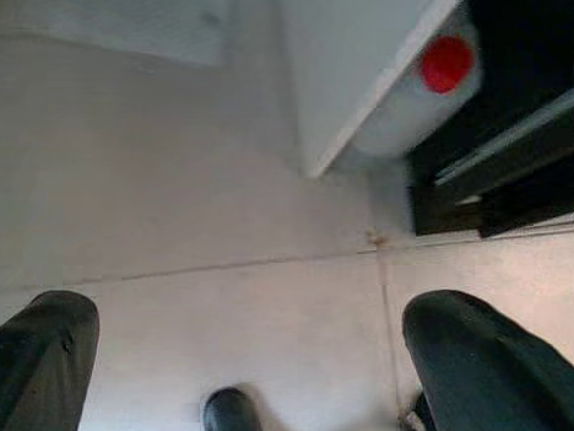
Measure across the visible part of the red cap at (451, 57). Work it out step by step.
Actual size ~ 4.9 cm
Edges: (425, 84), (466, 43)
Size in pixels = sqrt((466 - 425)**2 + (84 - 43)**2) = 58 px
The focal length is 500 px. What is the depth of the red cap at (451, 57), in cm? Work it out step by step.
Depth = focal length * actual size / size in pixels = 500 * 4.9 / 58 = 42.2 cm
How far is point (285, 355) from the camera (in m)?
0.63
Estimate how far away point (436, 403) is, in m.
0.09
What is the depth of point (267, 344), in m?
0.63
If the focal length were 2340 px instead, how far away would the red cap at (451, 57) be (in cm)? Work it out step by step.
Depth = focal length * actual size / size in pixels = 2340 * 4.9 / 58 = 197.7 cm
